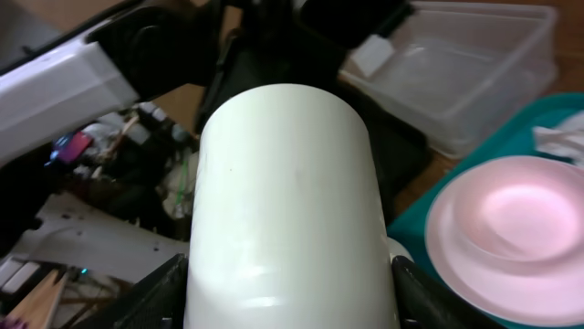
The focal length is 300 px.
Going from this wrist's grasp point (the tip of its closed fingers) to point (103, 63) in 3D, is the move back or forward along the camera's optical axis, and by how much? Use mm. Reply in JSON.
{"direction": "forward", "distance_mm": 110}

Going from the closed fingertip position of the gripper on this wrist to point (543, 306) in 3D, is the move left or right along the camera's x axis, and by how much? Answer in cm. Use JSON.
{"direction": "right", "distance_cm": 23.9}

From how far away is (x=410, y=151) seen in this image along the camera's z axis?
0.483m

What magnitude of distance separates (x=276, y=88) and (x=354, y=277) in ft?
0.210

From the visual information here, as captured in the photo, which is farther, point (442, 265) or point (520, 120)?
point (520, 120)

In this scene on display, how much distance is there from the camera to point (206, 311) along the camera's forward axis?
75mm

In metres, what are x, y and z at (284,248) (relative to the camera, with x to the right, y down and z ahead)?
(-0.001, 0.021, 0.075)

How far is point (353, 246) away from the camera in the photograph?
7.9cm

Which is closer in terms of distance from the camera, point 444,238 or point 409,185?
point 444,238

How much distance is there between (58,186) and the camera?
1.053 ft

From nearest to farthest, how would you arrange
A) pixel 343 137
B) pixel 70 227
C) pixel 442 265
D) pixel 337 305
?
pixel 337 305 < pixel 343 137 < pixel 70 227 < pixel 442 265

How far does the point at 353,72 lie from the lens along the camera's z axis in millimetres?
632

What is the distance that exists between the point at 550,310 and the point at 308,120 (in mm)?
328

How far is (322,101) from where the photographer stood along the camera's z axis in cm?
10.2

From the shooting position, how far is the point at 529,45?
34.1 centimetres

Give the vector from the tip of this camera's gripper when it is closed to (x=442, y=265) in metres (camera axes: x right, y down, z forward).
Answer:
(0.181, 0.086, 0.253)

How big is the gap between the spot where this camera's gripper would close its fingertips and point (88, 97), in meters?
0.211

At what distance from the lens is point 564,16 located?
0.452 metres

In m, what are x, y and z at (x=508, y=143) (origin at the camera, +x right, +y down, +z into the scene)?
(0.295, -0.026, 0.394)

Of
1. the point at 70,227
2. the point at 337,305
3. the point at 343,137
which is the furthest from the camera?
the point at 70,227

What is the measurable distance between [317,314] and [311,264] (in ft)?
0.037

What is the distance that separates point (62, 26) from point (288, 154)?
69.5 centimetres

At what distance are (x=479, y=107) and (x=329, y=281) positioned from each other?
1.288 ft

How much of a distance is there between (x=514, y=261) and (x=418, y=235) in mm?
113

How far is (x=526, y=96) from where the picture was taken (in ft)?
1.320

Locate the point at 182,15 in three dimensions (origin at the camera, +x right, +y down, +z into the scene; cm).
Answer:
(-7.1, -9.9, 19.7)

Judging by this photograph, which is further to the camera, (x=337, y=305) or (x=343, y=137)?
(x=343, y=137)
